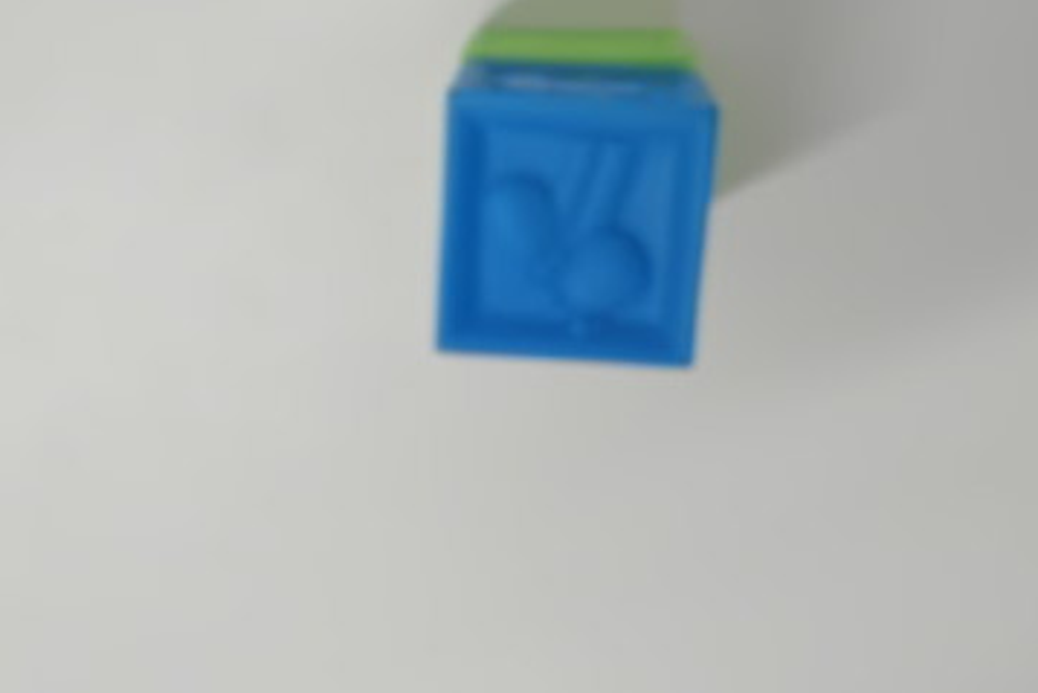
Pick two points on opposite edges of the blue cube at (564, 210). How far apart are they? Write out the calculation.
Physical span ≈ 5.2 cm
Edges: (444, 204), (705, 218)
Span in the image = √((705 − 444)² + (218 − 204)²) = 261 px
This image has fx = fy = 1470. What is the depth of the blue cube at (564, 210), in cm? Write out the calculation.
Depth = focal length × physical span ÷ span in the image = 1470 × 5.2 ÷ 261 = 29.3 cm
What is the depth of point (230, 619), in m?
0.43
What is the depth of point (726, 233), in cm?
39.9
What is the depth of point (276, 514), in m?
0.42
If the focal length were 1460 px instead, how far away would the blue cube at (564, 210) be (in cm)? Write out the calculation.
Depth = focal length × physical span ÷ span in the image = 1460 × 5.2 ÷ 261 = 29.1 cm
